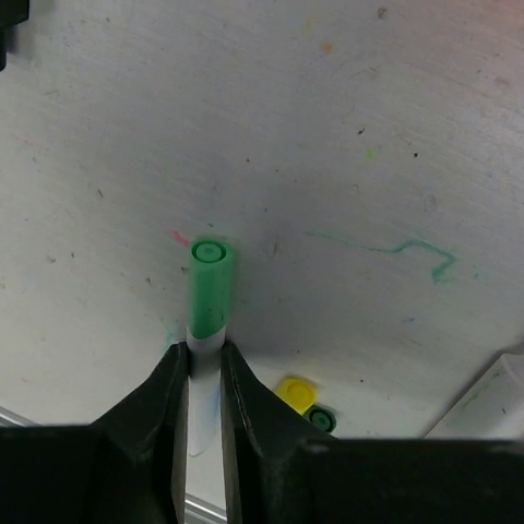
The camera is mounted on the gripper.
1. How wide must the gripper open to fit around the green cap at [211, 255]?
Approximately 1.1 cm.
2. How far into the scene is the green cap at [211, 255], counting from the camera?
Approximately 11.6 cm.
